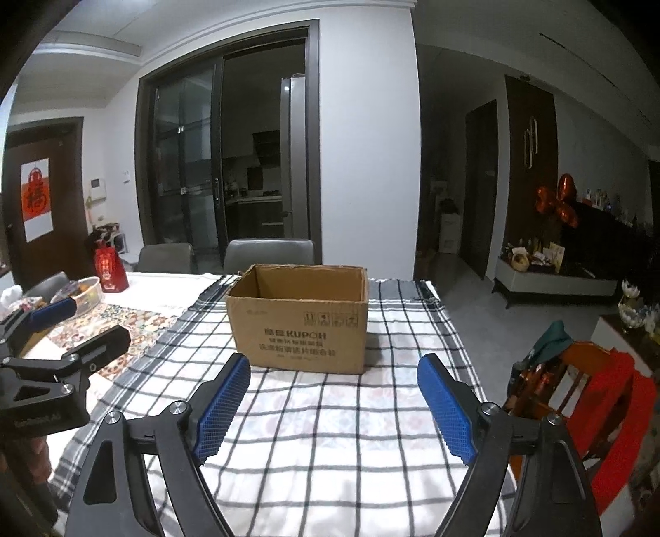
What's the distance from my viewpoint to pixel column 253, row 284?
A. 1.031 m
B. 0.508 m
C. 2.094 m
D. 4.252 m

B

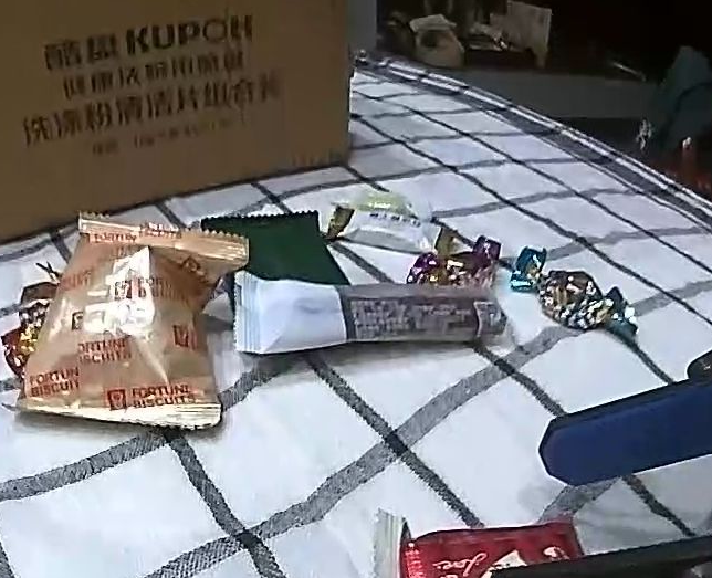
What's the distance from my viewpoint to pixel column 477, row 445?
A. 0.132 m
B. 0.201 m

B

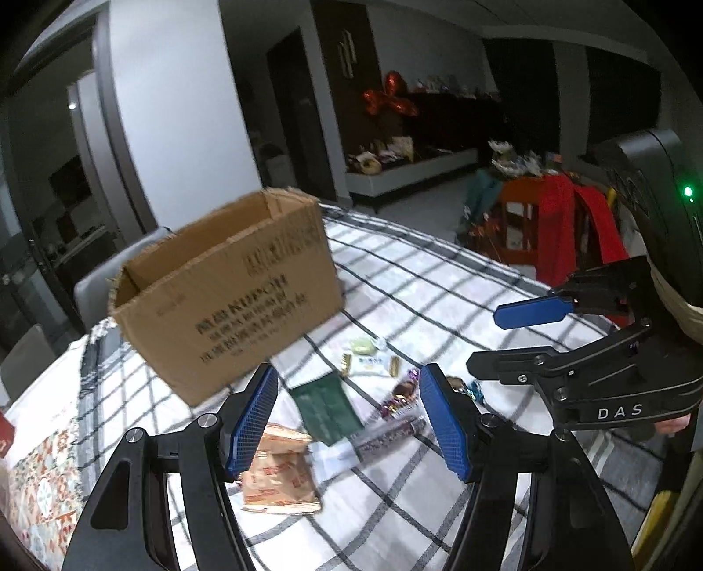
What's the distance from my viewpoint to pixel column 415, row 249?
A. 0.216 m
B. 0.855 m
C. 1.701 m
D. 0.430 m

D

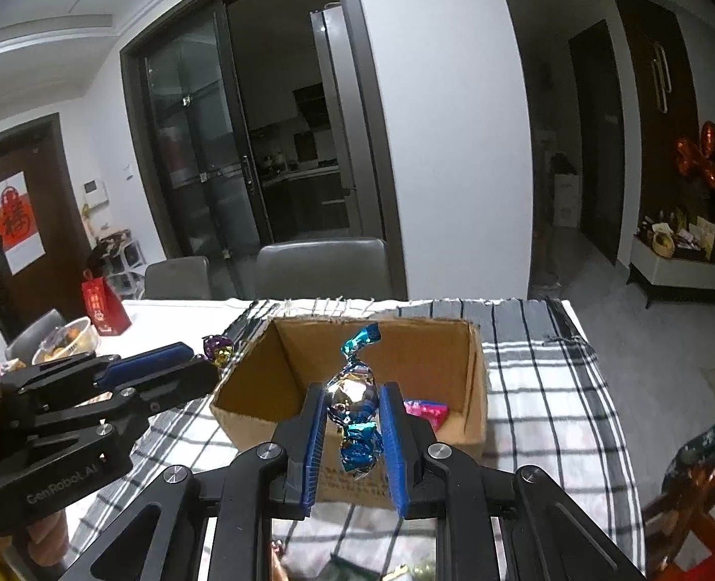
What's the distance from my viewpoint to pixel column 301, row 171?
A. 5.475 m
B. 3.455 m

B

